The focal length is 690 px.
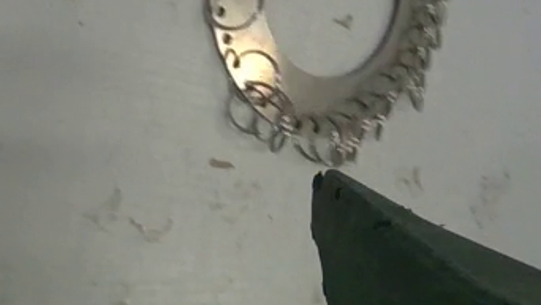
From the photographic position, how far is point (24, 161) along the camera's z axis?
0.761 ft

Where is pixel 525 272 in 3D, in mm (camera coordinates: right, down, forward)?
(32, 15, 96)

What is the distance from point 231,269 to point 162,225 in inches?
1.70

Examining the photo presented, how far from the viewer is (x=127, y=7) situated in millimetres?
251

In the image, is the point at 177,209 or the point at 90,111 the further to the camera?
the point at 177,209

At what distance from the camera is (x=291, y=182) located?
1.040ft

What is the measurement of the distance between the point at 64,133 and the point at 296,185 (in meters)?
0.118

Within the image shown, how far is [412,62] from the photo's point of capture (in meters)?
0.356

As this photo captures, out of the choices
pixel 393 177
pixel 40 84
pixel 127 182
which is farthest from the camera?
pixel 393 177

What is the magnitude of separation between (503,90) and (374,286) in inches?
12.65

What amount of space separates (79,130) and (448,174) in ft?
0.717

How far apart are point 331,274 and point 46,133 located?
0.443 ft

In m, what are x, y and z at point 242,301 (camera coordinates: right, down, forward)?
(-0.013, 0.065, 0.308)

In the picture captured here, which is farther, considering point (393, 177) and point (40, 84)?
point (393, 177)

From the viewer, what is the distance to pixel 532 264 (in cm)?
45.6

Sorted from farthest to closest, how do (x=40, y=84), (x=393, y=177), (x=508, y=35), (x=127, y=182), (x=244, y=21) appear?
(x=508, y=35) → (x=393, y=177) → (x=244, y=21) → (x=127, y=182) → (x=40, y=84)

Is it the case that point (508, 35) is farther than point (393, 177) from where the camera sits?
Yes

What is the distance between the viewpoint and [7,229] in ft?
0.758

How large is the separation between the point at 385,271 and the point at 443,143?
283 millimetres

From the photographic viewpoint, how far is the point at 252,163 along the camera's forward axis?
301mm

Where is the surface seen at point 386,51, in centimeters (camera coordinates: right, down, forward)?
(5.4, -4.9, 34.5)

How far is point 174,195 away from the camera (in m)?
0.276

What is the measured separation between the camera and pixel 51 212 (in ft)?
0.793
